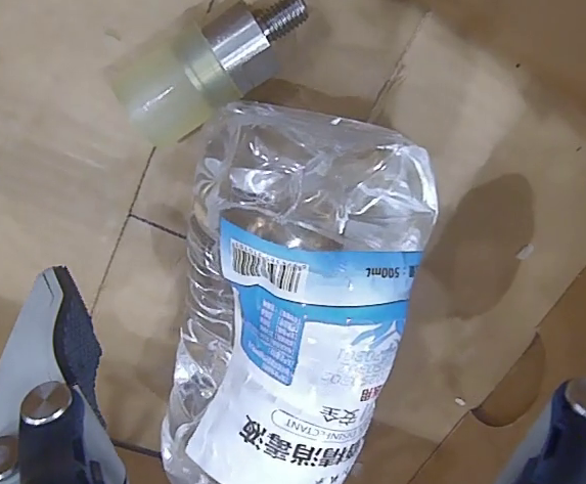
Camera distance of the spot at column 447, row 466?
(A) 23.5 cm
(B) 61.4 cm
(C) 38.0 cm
(A) 23.5 cm
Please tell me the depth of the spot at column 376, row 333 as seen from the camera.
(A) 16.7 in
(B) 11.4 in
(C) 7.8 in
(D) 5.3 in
(D) 5.3 in
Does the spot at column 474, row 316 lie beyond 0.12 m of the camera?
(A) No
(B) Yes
(B) Yes
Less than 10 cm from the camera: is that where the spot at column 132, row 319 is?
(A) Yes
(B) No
(B) No
